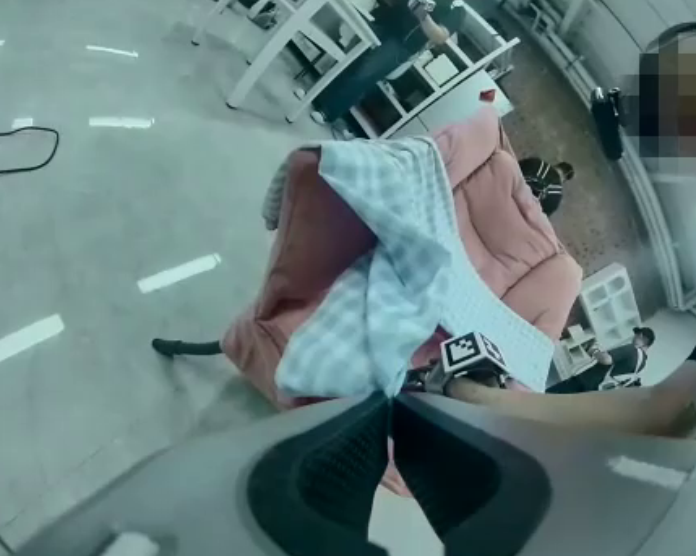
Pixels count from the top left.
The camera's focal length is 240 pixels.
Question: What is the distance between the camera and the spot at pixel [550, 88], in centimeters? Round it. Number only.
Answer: 182

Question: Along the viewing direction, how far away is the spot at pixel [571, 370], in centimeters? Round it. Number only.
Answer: 232

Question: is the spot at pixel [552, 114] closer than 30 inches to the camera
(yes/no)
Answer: no

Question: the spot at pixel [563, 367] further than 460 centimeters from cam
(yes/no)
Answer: no

